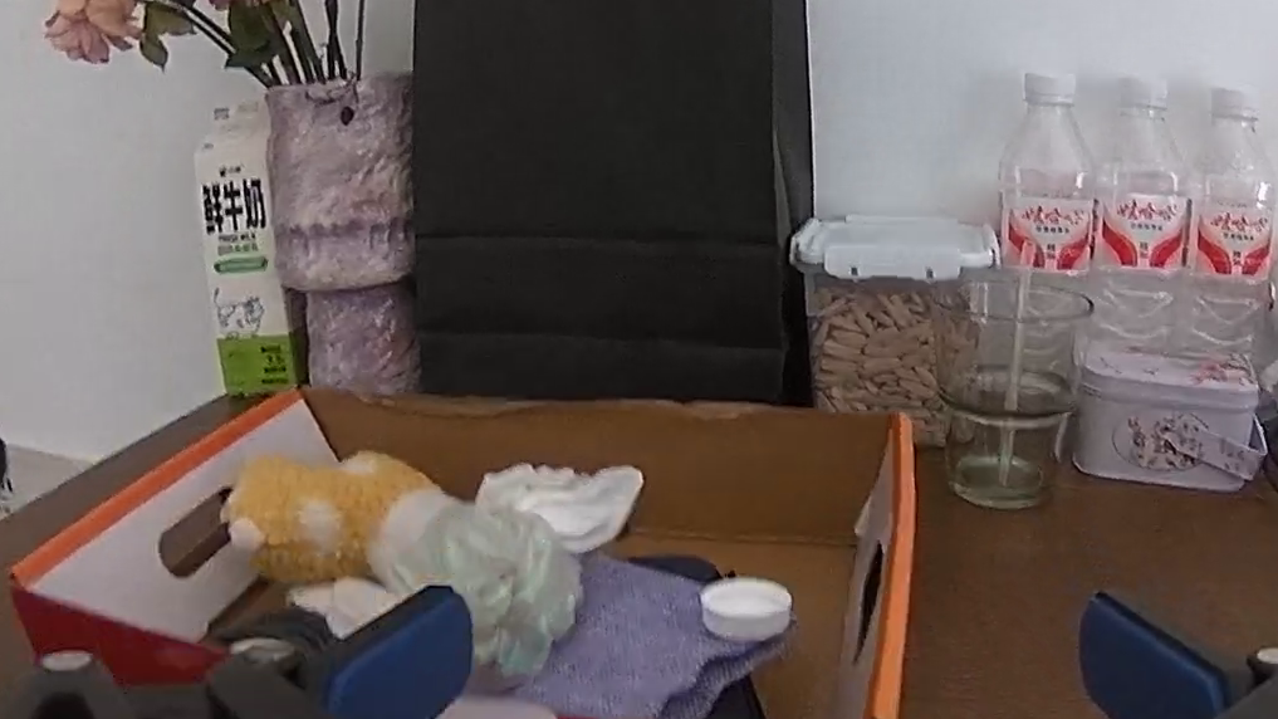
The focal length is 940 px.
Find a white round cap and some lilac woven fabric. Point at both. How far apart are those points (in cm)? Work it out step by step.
White round cap: at (738, 610), depth ≈ 30.3 cm
Lilac woven fabric: at (640, 655), depth ≈ 30.6 cm
Gap across the image ≈ 3.8 cm
Depth gap = 30.6 - 30.3 = 0.3 cm
Total distance = sqrt(gap across the image^2 + depth gap^2) = sqrt(3.8^2 + 0.3^2) = 3.8 cm
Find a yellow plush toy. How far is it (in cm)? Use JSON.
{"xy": [312, 524], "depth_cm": 35.7}
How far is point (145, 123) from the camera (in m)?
0.755
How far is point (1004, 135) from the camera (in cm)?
60.9
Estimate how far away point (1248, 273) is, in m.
0.547
